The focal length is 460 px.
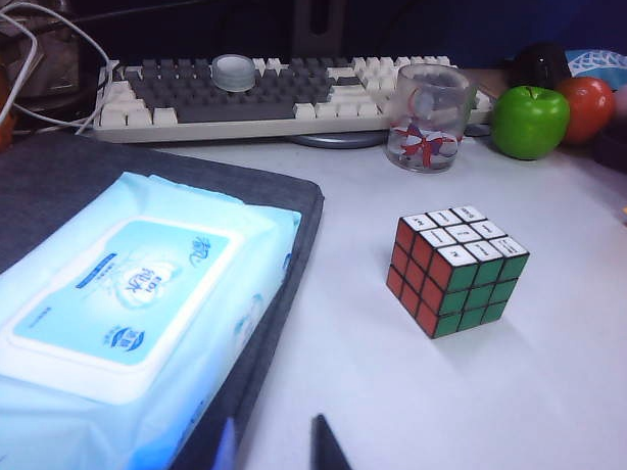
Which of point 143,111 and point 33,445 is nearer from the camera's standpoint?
point 33,445

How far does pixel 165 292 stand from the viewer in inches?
8.45

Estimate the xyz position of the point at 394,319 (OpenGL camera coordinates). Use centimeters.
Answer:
(5.4, -5.6, -30.8)

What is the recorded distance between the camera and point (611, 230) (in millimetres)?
418

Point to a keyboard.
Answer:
(288, 86)

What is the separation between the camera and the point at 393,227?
1.303ft

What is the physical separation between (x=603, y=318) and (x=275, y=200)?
25.3cm

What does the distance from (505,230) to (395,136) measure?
154 mm

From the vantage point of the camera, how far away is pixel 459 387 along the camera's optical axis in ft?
0.875

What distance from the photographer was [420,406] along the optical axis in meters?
0.255

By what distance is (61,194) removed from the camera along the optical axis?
0.356m

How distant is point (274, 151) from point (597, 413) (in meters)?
0.367

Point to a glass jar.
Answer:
(426,118)

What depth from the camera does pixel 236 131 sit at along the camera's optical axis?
0.484 meters

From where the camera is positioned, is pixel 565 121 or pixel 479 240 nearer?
pixel 479 240

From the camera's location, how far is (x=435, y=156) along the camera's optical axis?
0.476m

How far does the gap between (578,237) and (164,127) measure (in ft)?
1.303

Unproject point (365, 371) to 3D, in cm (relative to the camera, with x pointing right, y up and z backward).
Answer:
(3.0, -8.0, -27.1)

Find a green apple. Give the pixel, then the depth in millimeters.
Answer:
(531, 122), 497 millimeters

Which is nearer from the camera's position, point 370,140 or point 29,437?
point 29,437
